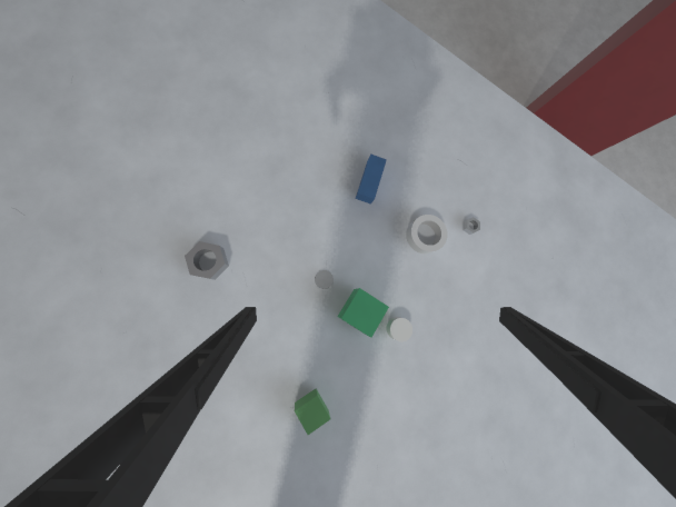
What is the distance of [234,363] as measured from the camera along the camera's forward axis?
35.2 centimetres

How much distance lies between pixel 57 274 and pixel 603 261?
0.69 metres

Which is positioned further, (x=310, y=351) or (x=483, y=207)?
(x=483, y=207)

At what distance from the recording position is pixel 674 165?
1.63 metres

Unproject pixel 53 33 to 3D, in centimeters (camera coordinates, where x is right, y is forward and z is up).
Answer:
(-35.3, 38.1, 27.4)

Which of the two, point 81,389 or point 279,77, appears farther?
point 279,77

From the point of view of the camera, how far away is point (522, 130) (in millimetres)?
444

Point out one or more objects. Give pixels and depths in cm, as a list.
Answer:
- block (311, 411): 32.8 cm
- coin (324, 279): 37.5 cm
- nut (197, 256): 35.2 cm
- cube (363, 311): 33.8 cm
- cap (399, 329): 36.3 cm

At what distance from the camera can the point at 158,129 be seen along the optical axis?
0.38 meters

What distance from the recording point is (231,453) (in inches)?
13.33

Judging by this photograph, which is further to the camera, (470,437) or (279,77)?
(279,77)

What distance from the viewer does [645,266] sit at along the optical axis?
43.6cm

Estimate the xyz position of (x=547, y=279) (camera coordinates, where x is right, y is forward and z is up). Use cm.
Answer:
(28.7, 41.4, -3.5)

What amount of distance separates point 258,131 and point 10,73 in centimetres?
29.5

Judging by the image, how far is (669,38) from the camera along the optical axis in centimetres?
89.0

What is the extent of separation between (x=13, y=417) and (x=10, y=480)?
0.193 ft

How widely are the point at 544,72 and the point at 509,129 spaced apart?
65.10 inches

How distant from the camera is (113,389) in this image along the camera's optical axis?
33.4 centimetres
